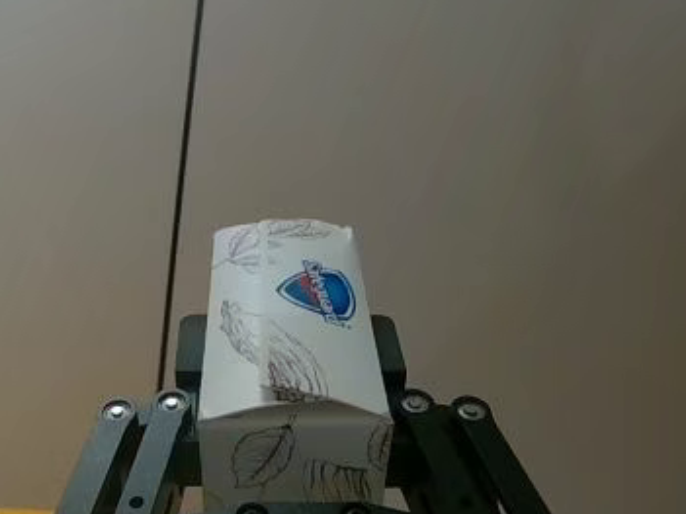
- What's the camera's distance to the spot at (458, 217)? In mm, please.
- ~526 mm.
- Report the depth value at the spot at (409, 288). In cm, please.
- ~52.2 cm.
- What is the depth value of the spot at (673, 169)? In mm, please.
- ~569 mm.
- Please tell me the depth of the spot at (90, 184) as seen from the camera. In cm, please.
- ~45.3 cm.
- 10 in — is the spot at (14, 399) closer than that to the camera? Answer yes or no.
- No.
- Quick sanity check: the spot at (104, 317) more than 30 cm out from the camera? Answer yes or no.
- Yes.
